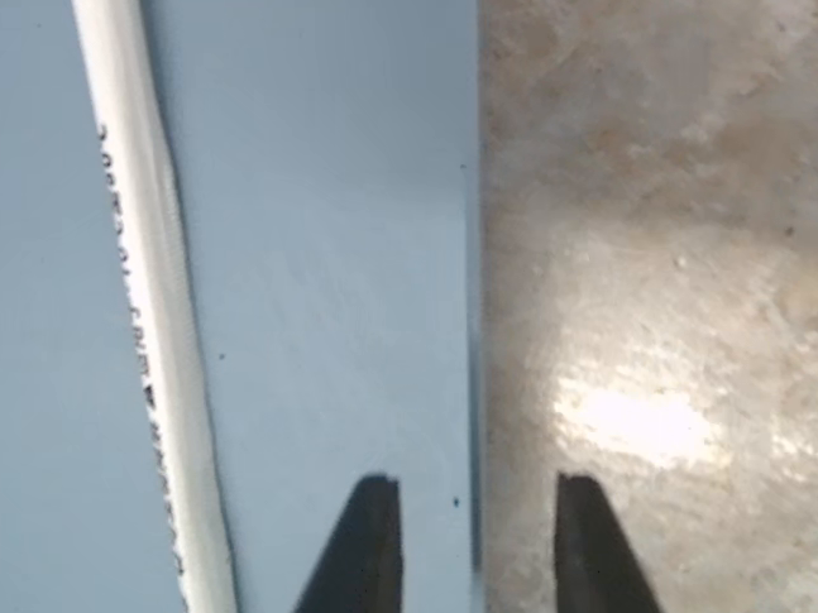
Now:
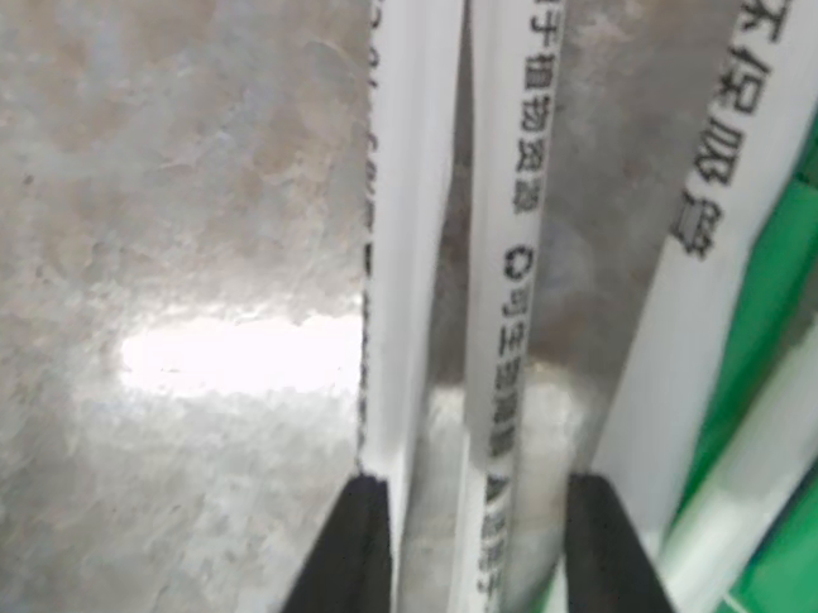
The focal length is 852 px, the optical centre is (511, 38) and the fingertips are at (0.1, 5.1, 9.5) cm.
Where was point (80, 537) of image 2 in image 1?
[691, 544]
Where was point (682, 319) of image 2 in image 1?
out of view
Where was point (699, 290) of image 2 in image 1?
out of view
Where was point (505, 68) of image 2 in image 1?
out of view
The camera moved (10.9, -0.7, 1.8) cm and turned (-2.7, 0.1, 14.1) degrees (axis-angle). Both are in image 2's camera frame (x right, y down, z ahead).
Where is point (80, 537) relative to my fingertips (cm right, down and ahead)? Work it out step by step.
Same point in image 1: (691, 544)
Lens distortion: small
With the camera's turn undone = (691, 544) rotated by (2.7, -0.1, -14.1) degrees = (795, 435)
Disparity in x = 795 − 80 = 715 px
Pixels from centre = 795 − 511 = 284 px
Depth = (focal length × move right − pixels from centre × move ahead) / disparity = (852 × 10.9 − 284 × 1.8) / 715 = (9286.8 − 511.2) / 715 = 8775.6 / 715 = 12.3 cm
Right of the camera ≈ -6.2 cm
Down from the camera ≈ 6.7 cm
Offset = (right, down, depth) − fingertips = (-6.2, 6.7, 12.3) − (0.1, 5.1, 9.5) = (-6.3, 1.6, 2.8) cm
If I closed now, would that point be between the fingertips? no
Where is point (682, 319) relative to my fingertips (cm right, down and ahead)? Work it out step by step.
Same point in image 1: out of view, so can't triangulate
Depth ≈ 9.3 cm
Right of the camera ≈ 1.9 cm
Down from the camera ≈ 2.9 cm
Offset = (right, down, depth) − fingertips = (1.9, 2.9, 9.3) − (0.1, 5.1, 9.5) = (1.8, -2.2, -0.2) cm
If I closed now, would that point be between the fingertips? no
